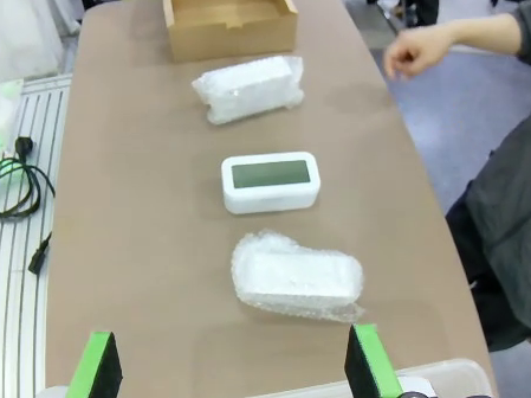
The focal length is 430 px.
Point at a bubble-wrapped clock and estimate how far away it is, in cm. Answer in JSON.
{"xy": [248, 88], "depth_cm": 65.3}
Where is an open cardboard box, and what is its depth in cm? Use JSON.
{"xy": [227, 5], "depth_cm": 88.3}
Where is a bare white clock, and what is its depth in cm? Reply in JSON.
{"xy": [270, 181], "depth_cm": 59.7}
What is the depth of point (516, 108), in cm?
198.1
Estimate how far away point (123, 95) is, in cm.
75.1
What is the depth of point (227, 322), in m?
0.540
